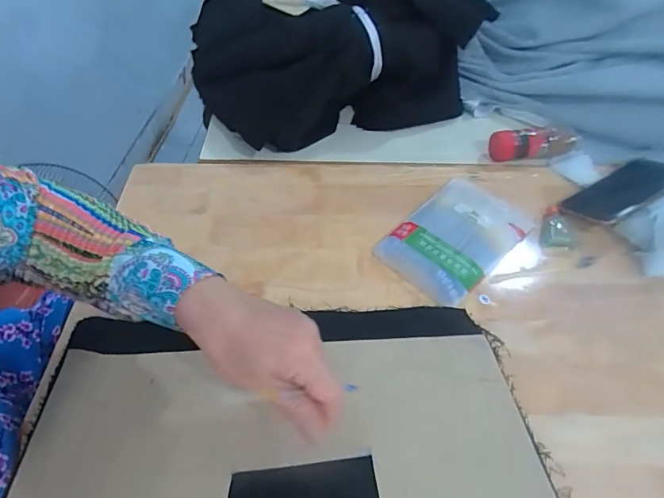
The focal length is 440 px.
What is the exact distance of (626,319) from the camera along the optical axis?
472 mm

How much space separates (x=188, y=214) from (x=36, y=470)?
30.9 cm

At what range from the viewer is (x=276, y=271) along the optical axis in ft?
1.635

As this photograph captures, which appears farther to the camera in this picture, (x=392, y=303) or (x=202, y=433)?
(x=392, y=303)

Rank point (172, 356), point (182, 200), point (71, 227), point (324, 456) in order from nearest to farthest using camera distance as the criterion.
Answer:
point (71, 227)
point (324, 456)
point (172, 356)
point (182, 200)

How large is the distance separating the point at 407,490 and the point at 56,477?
0.268 metres

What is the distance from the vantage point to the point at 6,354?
17.04 inches

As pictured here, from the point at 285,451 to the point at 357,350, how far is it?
4.27 inches

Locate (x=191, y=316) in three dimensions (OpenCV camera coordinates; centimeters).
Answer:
(-9.5, 4.5, 29.4)

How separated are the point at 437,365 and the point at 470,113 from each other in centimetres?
45.2

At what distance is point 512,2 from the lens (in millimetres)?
733

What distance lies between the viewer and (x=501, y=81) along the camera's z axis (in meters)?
0.708

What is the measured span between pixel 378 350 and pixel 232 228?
0.787 ft

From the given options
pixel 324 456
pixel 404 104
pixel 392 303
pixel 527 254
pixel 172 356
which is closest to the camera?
pixel 324 456

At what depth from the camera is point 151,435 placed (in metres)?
0.355

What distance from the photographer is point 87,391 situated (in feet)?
1.229

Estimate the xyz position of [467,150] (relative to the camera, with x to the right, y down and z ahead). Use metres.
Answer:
(0.194, -0.142, 0.651)

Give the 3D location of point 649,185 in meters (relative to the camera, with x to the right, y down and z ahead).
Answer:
(0.377, -0.075, 0.550)

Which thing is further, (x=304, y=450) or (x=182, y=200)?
(x=182, y=200)

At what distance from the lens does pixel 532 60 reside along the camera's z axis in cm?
69.3

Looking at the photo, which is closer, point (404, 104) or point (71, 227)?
point (71, 227)

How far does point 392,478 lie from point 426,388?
80mm

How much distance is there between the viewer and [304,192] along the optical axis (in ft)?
1.918
